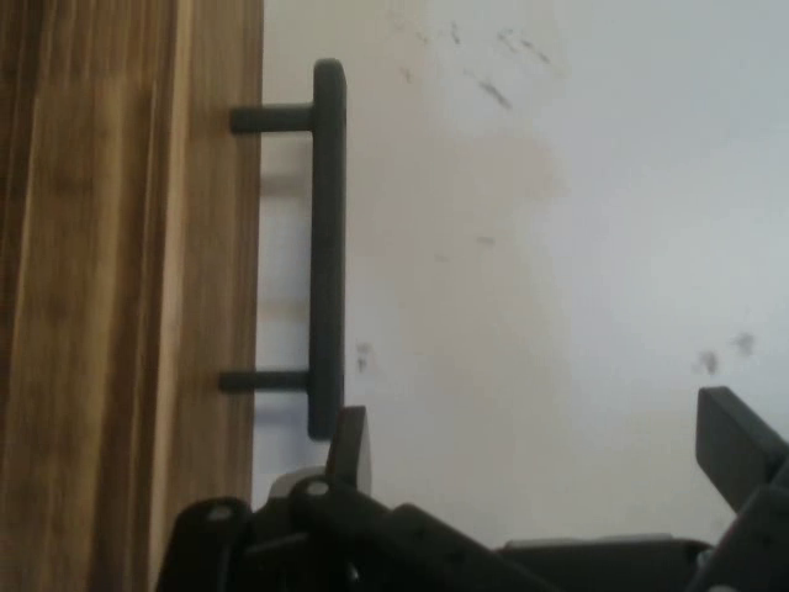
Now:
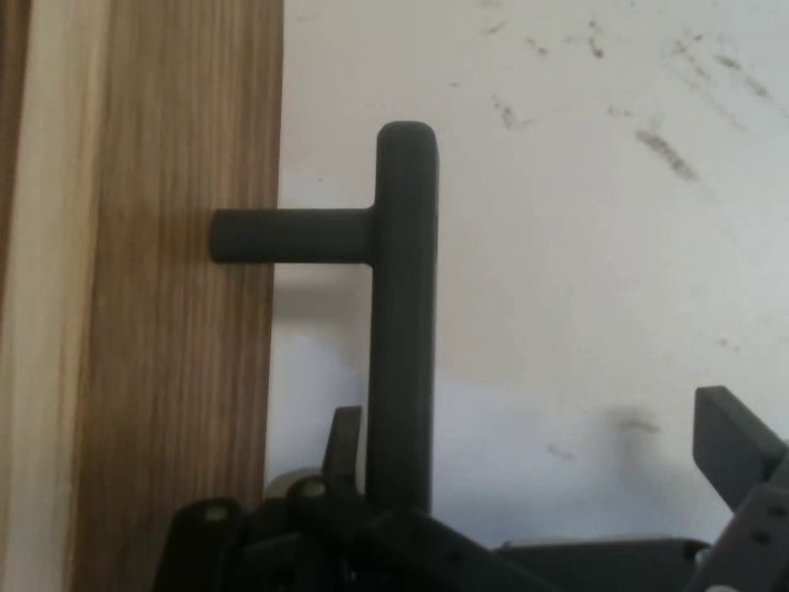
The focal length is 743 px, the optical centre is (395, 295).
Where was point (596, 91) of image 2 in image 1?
[456, 61]
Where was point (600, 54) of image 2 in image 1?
[458, 41]
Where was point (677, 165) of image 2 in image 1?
[501, 101]
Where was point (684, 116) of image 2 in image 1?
[504, 74]
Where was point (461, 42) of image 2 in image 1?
[379, 35]
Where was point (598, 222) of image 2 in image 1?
[458, 132]
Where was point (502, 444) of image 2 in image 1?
[407, 256]
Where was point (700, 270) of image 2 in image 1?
[514, 156]
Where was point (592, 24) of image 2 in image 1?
[453, 24]
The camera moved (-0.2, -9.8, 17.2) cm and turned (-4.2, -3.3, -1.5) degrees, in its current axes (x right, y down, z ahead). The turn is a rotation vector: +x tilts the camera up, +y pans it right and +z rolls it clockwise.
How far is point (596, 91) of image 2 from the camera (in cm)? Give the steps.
In image 1: (456, 61)
Lens distortion: small
With the camera's turn undone = (456, 61) rotated by (4.2, 3.3, 1.5) degrees = (509, 0)
Parallax in y = 0 − 91 = -91 px
Pixels from centre = 0 − 295 = -295 px
Depth = (focal length × move down − pixels from centre × move ahead) / parallax = (743 × (-9.8) − (-295) × 17.2) / (-91) = (-7281.4 − (-5074)) / (-91) = -2207.4 / (-91) = 24.3 cm
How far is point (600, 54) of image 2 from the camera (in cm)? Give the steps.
In image 1: (458, 41)
Lens distortion: small
With the camera's turn undone = (458, 41) rotated by (4.2, 3.3, 1.5) degrees = (511, -21)
Parallax in x = 511 − 600 = -89 px
Pixels from centre = 511 − 395 = 116 px
Depth = (focal length × move right − pixels from centre × move ahead) / parallax = (743 × (-0.2) − 116 × 17.2) / (-89) = (-148.6 − 1995.2) / (-89) = -2143.8 / (-89) = 24.1 cm
